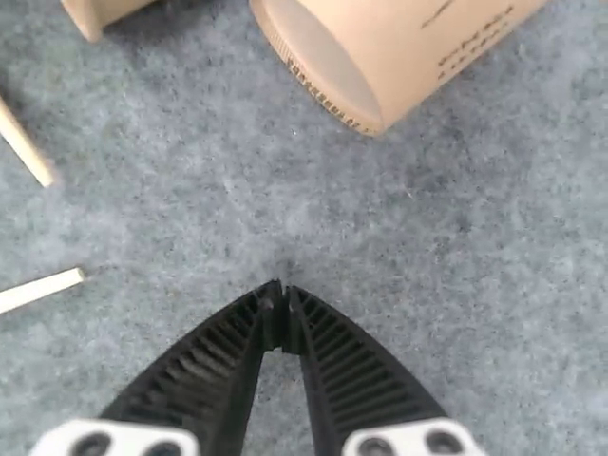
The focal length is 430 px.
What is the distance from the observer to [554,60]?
157mm

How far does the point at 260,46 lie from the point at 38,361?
4.62 inches

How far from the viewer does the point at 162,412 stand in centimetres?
7.9

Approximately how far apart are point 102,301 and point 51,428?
0.125 feet

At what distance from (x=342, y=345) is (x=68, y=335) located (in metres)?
0.081

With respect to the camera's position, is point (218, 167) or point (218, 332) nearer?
point (218, 332)

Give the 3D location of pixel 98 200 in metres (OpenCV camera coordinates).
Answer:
(-0.064, -0.008, 0.129)

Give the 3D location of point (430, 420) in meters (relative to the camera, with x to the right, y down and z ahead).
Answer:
(0.022, 0.035, 0.079)

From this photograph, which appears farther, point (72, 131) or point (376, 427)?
point (72, 131)

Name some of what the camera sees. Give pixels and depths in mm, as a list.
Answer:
- paper cup [446,47]: 100 mm

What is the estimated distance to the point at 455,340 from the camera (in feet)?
0.470

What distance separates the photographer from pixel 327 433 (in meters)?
0.079

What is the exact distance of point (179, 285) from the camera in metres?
0.131

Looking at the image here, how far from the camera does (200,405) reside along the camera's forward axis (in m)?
0.082

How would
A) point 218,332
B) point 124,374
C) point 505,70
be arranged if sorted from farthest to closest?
point 505,70
point 124,374
point 218,332

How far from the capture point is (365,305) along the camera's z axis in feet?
0.457

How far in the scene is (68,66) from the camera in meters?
0.131

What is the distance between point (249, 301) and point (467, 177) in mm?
86
